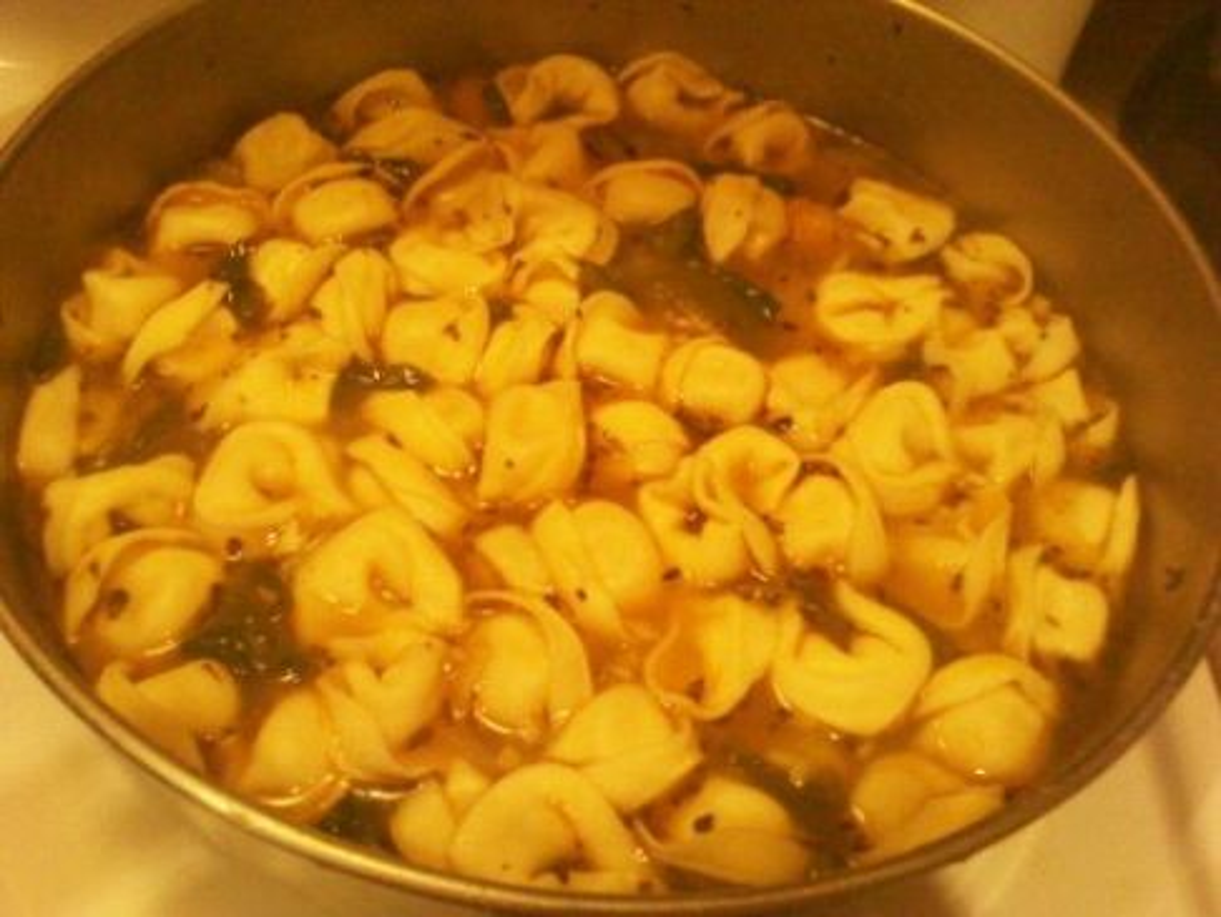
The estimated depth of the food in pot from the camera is 48.2 cm.
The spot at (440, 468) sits 48.2 cm from the camera.
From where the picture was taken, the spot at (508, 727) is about 44.7 cm away.
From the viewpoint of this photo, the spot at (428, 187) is 53.2 cm away.
